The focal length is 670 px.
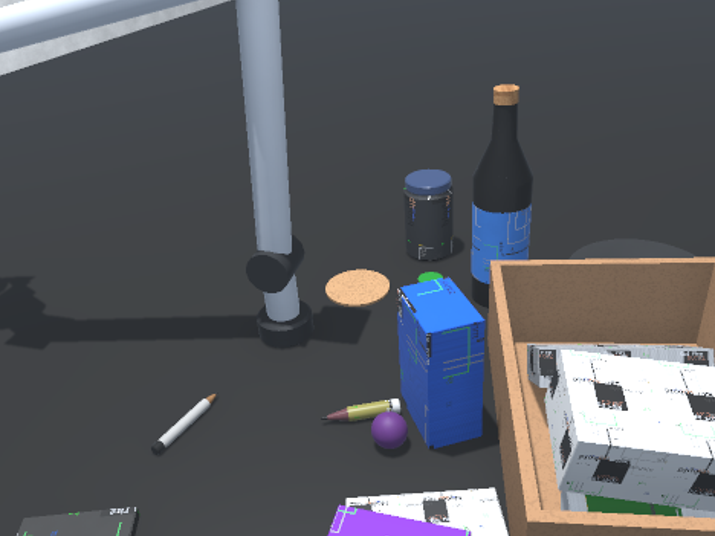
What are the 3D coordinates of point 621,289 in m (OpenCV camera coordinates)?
(0.314, 0.025, 0.821)

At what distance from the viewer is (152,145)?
5.421ft

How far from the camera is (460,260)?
1.067 metres

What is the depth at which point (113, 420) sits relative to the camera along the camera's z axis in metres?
0.802

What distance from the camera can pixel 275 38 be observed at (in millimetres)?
710

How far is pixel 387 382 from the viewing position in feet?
2.723

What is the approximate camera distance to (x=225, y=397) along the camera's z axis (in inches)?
32.47

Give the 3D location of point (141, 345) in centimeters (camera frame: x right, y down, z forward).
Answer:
(-30.6, 11.0, 93.0)

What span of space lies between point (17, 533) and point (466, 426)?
0.473m

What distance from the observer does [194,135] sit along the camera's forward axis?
1696 millimetres

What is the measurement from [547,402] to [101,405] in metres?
0.540

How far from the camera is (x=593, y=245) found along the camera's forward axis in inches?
41.05

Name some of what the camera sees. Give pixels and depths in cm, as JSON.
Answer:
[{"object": "jar", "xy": [428, 214], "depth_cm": 102.2}, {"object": "box", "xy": [440, 361], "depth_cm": 67.3}, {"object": "marker", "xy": [365, 411], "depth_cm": 76.9}, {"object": "bottle", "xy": [500, 196], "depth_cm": 85.7}]
